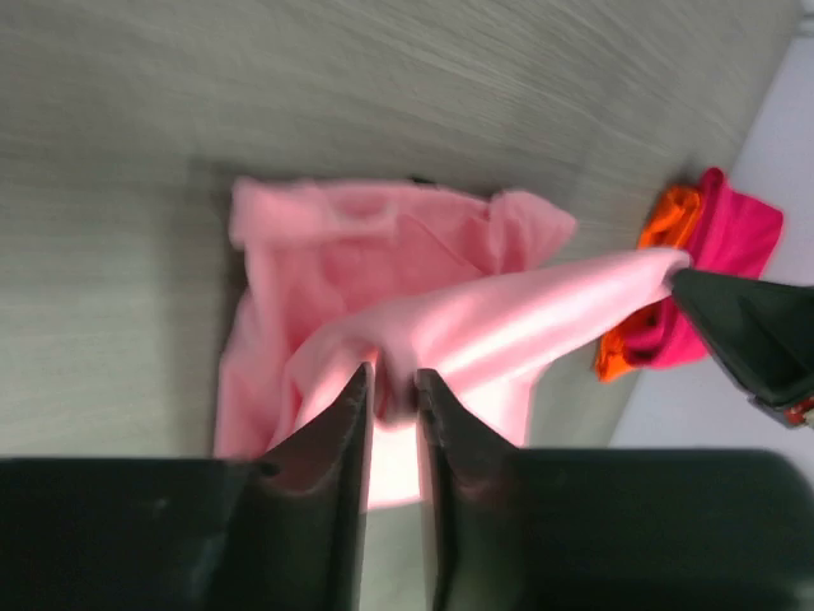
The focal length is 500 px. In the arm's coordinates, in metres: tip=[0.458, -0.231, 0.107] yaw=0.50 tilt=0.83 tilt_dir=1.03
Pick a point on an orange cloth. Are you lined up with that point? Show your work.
Orange cloth: pixel (677, 213)
Going straight down, the gripper lands at: (268, 288)
Offset right in the image ≈ 0.410 m
Offset up in the image ≈ -0.055 m, ignoring height (the point only appears above the landing spot because of the viewpoint)
Image right, in the arm's axes = (cos(yaw), sin(yaw)) = (cos(0.50), sin(0.50)) = (0.878, 0.479)
Image up, in the arm's axes = (-sin(yaw), cos(yaw)) = (-0.479, 0.878)
Move = offset right × image right + offset up × image up = 0.410 × (0.878, 0.479) + (-0.055) × (-0.479, 0.878) = (0.386, 0.148) m
Goal = tip + move = (0.458, -0.231) + (0.386, 0.148) = (0.844, -0.083) m
Length of the move = √(0.386² + 0.148²) = 0.413 m
Lined up (within 0.02 m)? 0.413 ≥ 0.02, so no
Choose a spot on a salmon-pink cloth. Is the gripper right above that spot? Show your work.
Salmon-pink cloth: pixel (374, 273)
Going straight down, the gripper lands at: (268, 288)
Offset right in the image ≈ 0.056 m
Offset up in the image ≈ -0.011 m, ignoring height (the point only appears above the landing spot because of the viewpoint)
Image right, in the arm's axes = (cos(yaw), sin(yaw)) = (cos(0.50), sin(0.50)) = (0.878, 0.479)
Image up, in the arm's axes = (-sin(yaw), cos(yaw)) = (-0.479, 0.878)
Move = offset right × image right + offset up × image up = 0.056 × (0.878, 0.479) + (-0.011) × (-0.479, 0.878) = (0.054, 0.017) m
Goal = tip + move = (0.458, -0.231) + (0.054, 0.017) = (0.512, -0.214) m
Length of the move = √(0.054² + 0.017²) = 0.057 m
Lined up (within 0.02 m)? 0.057 ≥ 0.02, so no
